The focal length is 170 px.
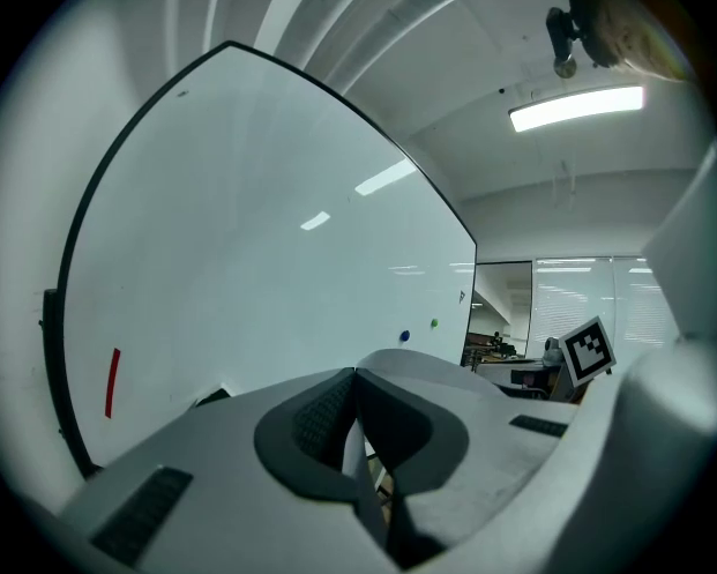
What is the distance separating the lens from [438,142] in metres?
1.756

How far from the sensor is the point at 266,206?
0.230m

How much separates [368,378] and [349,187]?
0.339 metres

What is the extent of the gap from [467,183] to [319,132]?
9.798ft

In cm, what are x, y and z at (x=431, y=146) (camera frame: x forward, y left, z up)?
(184.8, -97.7, 187.8)

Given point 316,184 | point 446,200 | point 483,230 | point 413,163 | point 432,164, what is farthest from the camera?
point 483,230

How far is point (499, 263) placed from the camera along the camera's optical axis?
7.268 feet

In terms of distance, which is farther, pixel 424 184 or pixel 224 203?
pixel 424 184

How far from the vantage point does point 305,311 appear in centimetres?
27.7

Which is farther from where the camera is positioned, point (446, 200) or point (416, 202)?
point (446, 200)

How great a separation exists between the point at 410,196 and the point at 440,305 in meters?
0.362

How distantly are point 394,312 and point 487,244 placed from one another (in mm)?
2877

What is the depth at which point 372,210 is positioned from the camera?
35.9 centimetres

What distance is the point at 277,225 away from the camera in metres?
0.243

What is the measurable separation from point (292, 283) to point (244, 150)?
22.8 centimetres

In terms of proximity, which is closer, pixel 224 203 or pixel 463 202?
pixel 224 203

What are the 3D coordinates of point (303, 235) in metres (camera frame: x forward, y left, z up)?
(0.269, 0.090, 0.085)

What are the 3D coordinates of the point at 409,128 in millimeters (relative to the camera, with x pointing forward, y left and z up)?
(1524, -581, 1790)

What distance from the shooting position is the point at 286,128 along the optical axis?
0.761 ft

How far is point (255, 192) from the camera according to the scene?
8.60 inches

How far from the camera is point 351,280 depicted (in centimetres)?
33.2

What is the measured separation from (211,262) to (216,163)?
0.486ft

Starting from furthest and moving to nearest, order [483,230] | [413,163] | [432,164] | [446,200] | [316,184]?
[483,230] > [432,164] > [446,200] > [413,163] > [316,184]
